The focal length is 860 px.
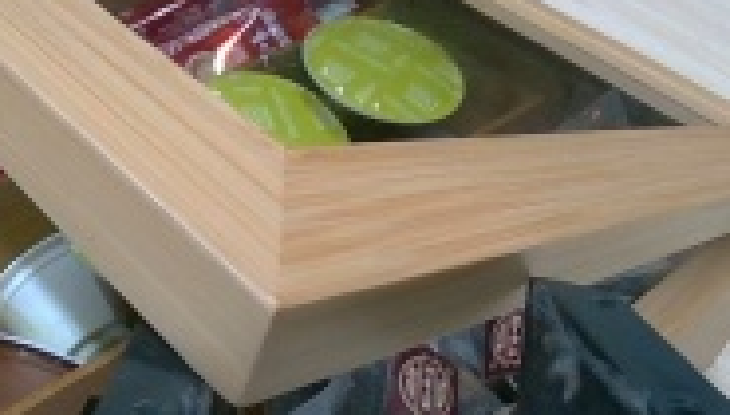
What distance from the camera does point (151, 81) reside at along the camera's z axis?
0.372 ft

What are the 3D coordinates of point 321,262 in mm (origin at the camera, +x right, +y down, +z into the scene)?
(-4, 6, 85)

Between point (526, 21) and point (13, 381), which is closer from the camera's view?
point (13, 381)

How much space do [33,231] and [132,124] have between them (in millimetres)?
163

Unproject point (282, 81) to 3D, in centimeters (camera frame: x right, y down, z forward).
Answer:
(-2.6, -3.9, 27.2)

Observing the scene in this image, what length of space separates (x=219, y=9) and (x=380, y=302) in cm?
21.9

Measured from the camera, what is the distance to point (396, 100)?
0.885 ft

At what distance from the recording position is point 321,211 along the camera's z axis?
0.094 m

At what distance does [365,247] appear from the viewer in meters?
0.091

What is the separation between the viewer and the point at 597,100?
0.282 metres

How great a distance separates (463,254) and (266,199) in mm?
23

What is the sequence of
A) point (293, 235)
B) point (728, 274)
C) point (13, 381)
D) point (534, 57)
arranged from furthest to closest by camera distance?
1. point (534, 57)
2. point (728, 274)
3. point (13, 381)
4. point (293, 235)

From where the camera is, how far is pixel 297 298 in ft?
0.256

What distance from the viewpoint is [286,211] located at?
0.300ft

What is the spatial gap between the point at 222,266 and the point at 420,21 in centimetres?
23.9

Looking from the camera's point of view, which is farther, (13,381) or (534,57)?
(534,57)

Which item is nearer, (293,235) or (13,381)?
(293,235)

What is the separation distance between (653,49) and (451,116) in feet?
0.720

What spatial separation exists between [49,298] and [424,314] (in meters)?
0.157

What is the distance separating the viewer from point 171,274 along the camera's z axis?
0.084 metres

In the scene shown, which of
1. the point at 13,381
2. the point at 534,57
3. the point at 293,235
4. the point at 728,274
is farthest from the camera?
the point at 534,57

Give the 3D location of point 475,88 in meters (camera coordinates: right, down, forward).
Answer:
(0.035, -0.038, 0.287)

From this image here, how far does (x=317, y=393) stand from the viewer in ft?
0.682
